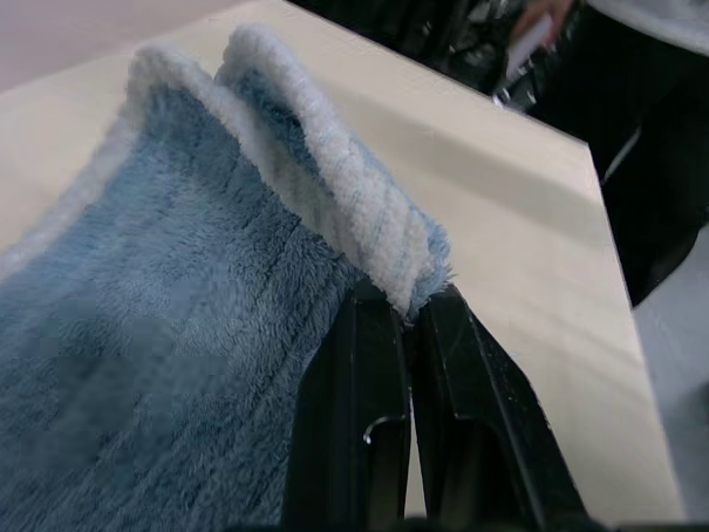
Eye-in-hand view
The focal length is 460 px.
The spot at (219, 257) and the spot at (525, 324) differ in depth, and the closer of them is the spot at (219, 257).
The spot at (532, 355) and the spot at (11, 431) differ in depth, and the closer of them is the spot at (11, 431).
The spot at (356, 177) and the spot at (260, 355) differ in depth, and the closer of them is the spot at (356, 177).
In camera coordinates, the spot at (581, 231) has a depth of 38.7 cm.
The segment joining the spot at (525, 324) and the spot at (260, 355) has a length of 21.0 cm.
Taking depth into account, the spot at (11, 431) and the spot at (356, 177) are 8.6 cm apart.
